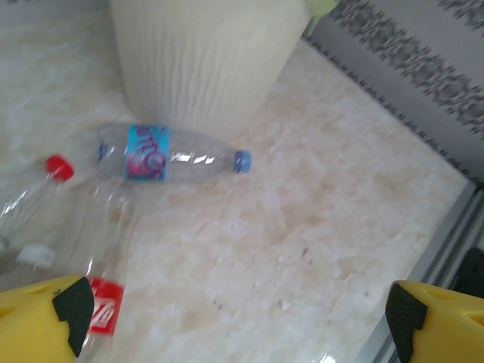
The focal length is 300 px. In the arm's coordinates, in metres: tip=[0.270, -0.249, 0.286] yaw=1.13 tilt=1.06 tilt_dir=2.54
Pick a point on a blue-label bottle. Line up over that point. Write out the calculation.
Blue-label bottle: pixel (164, 154)
Going straight down, the gripper lands at: (169, 352)
Error right in the image ≈ -0.036 m
Error up in the image ≈ 0.201 m
Image right, in the arm's axes = (cos(yaw), sin(yaw)) = (cos(1.13), sin(1.13)) = (0.427, 0.904)
Image up, in the arm's axes = (-sin(yaw), cos(yaw)) = (-0.904, 0.427)
Move = error right × image right + error up × image up = -0.036 × (0.427, 0.904) + 0.201 × (-0.904, 0.427) = (-0.197, 0.053) m
New position = tip + move = (0.270, -0.249) + (-0.197, 0.053) = (0.073, -0.196) m
Distance to move = √((-0.197)² + 0.053²) = 0.204 m
Already lined up (within 0.02 m)? 0.204 ≥ 0.02, so no
